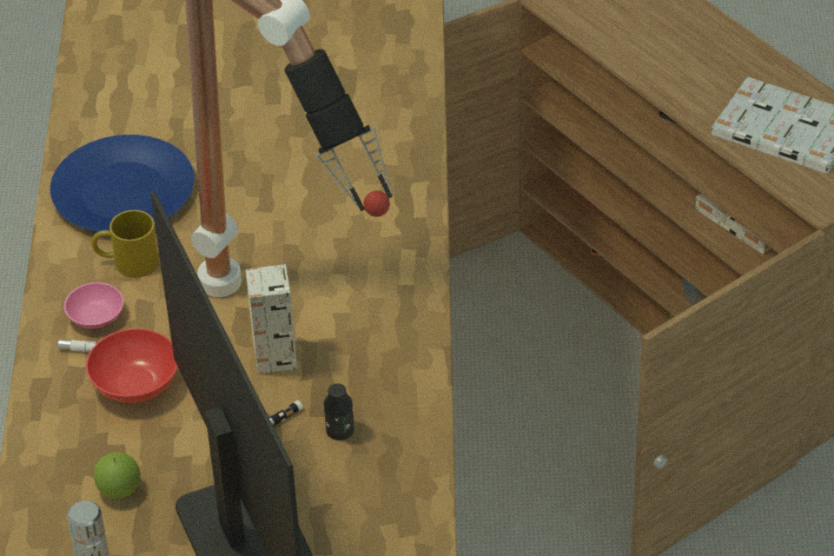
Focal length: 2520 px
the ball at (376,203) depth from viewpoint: 404 cm
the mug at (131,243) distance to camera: 440 cm
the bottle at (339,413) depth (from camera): 413 cm
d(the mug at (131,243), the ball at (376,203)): 57 cm
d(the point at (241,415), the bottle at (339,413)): 43 cm
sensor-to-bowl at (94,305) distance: 441 cm
